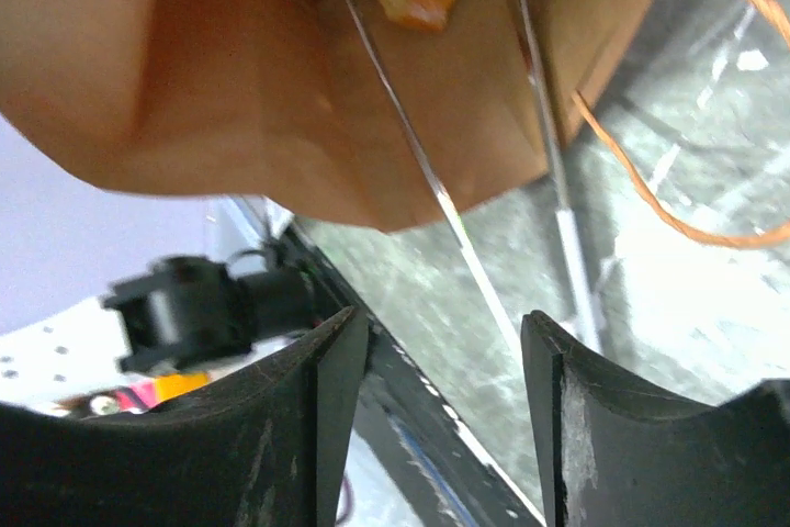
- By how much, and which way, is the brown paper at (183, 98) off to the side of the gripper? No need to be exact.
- Left by 11 cm
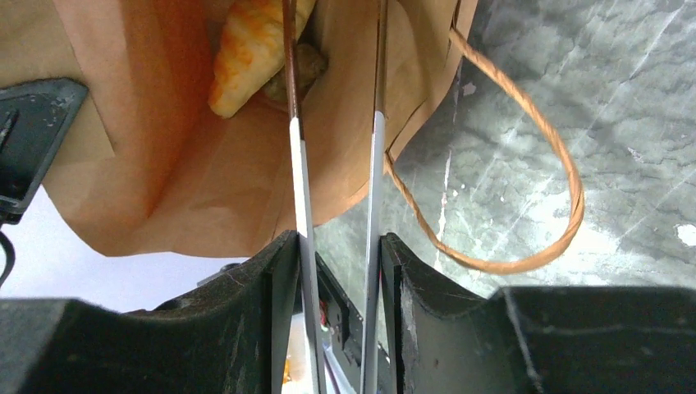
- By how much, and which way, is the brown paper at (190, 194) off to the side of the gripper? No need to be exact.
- Left by 12 cm
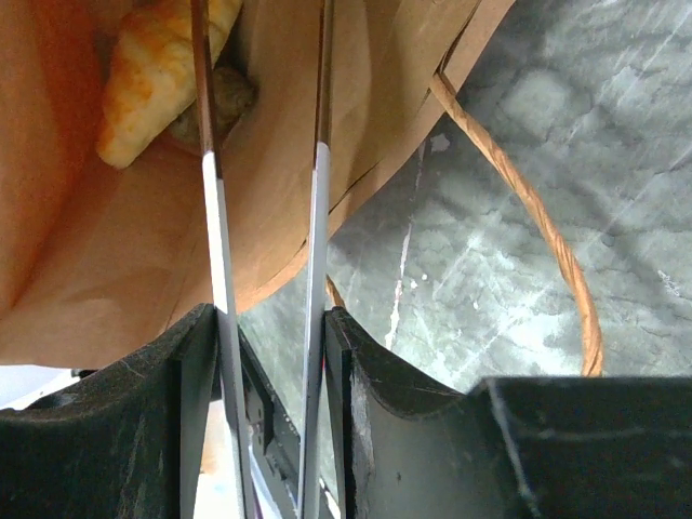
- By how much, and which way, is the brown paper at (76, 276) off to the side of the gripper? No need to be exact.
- Left by 12 cm
